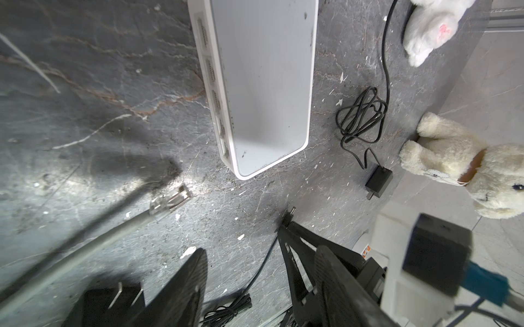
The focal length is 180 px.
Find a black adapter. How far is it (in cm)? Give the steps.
Location: (379, 181)
Edge pixels: (367, 198), (387, 169)
Size in the image = √((387 − 367)² + (198 − 169)²) = 35 px
Physical size ≈ 6.5 cm
Distance = focal length × physical size ÷ size in the image = 180 × 6.5 ÷ 35 = 33.4 cm
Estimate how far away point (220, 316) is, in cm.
20.5
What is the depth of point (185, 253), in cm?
15.0
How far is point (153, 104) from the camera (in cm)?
9.6
